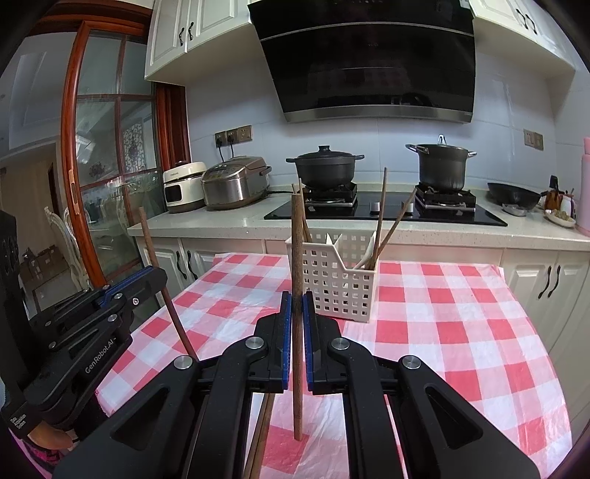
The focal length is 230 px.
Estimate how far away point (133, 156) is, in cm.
105.6
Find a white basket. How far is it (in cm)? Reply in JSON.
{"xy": [343, 290], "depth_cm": 36.5}
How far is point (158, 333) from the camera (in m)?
0.378
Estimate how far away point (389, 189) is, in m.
1.009
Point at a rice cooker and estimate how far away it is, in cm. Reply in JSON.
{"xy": [183, 188], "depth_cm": 99.8}
